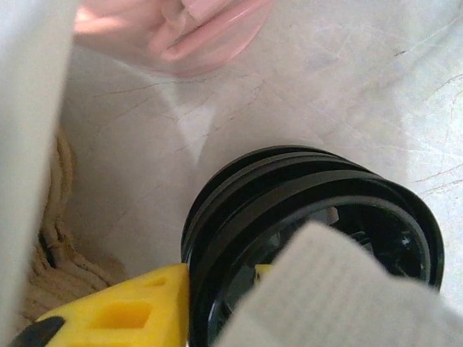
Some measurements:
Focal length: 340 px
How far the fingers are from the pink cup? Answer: Around 6.9 cm
